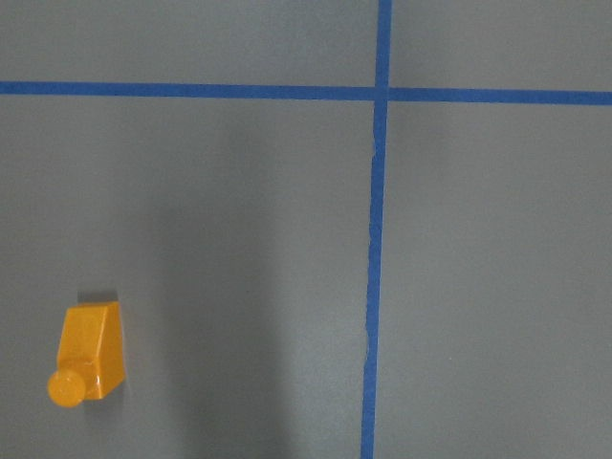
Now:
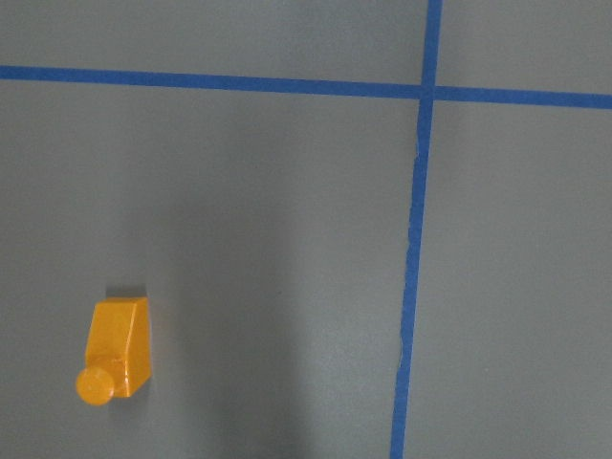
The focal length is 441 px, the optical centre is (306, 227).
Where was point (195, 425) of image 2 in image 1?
[170, 425]
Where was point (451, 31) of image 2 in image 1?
[402, 35]
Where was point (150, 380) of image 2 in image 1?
[124, 382]
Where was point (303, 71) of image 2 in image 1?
[262, 77]
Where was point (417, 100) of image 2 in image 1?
[372, 102]
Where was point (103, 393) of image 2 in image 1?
[74, 395]
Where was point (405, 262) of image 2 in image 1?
[368, 257]
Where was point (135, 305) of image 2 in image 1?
[105, 309]
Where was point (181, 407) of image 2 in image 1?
[155, 408]
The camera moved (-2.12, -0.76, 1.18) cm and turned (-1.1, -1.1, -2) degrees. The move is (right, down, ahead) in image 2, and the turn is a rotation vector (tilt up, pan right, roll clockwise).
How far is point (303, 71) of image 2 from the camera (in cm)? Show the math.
In image 1: (262, 77)
Lens distortion: small
Without the rotation = (262, 77) rotated by (1.1, 1.1, 2) degrees = (276, 66)
Parallax in x = 276 − 303 = -27 px
Pixels from centre = 276 − 306 = -30 px
Depth = (focal length × move right − pixels from centre × move ahead) / parallax = (441 × (-2.12) − (-30) × 1.18) / (-27) = (-934.92 − (-35.4)) / (-27) = -899.52 / (-27) = 33.3 cm
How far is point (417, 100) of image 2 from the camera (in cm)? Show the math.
In image 1: (372, 102)
Lens distortion: small
Without the rotation = (372, 102) rotated by (1.1, 1.1, 2) degrees = (386, 95)
Parallax in x = 386 − 417 = -31 px
Pixels from centre = 386 − 306 = 80 px
Depth = (focal length × move right − pixels from centre × move ahead) / parallax = (441 × (-2.12) − 80 × 1.18) / (-31) = (-934.92 − 94.4) / (-31) = -1029.32 / (-31) = 33.2 cm
